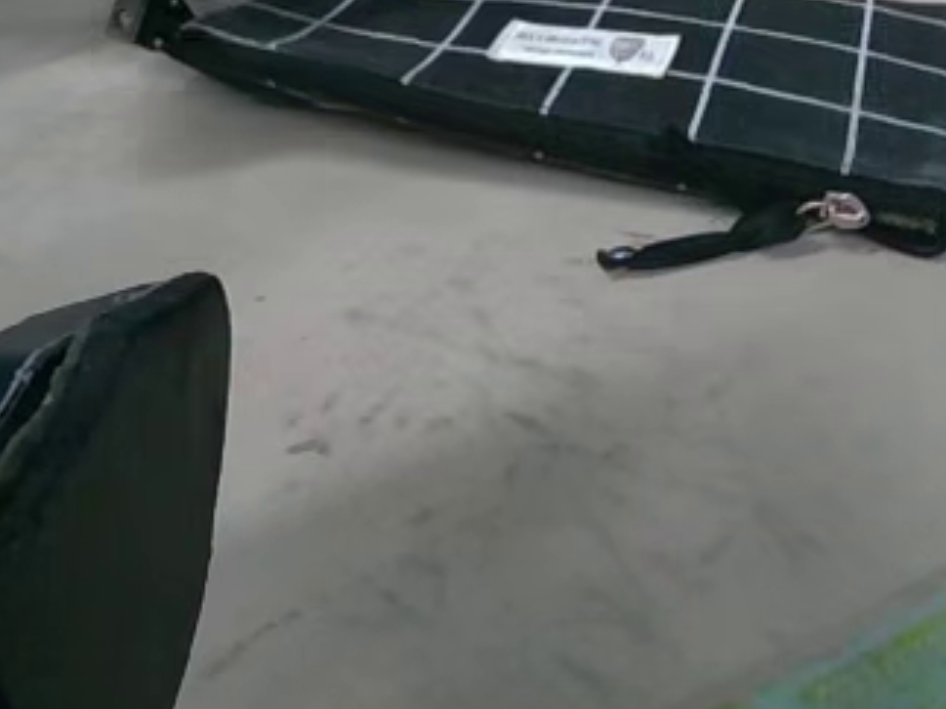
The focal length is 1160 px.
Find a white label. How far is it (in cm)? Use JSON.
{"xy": [543, 45], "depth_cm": 35.8}
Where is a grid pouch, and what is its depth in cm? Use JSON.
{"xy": [801, 109], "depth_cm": 31.9}
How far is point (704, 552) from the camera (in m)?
0.212
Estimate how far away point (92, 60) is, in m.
0.400
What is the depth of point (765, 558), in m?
0.210
